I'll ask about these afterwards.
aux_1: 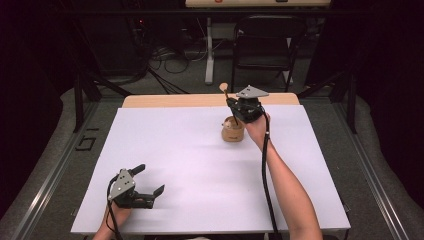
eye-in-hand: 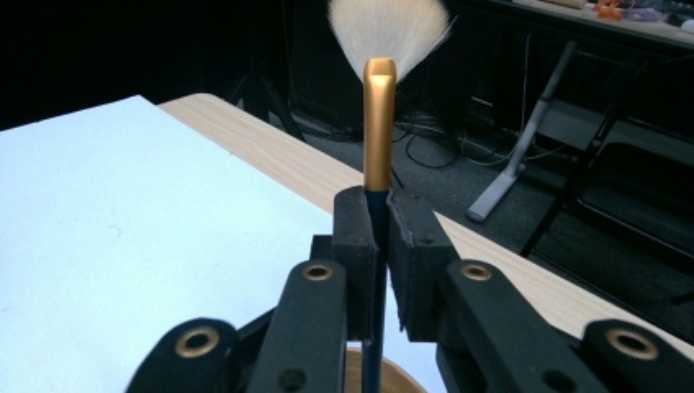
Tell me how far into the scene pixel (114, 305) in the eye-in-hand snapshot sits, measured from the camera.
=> 9.9 inches
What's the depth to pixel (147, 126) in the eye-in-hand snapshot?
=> 17.1 inches
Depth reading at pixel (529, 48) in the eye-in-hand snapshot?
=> 59.8 inches
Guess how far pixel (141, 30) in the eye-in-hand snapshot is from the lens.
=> 43.7 inches
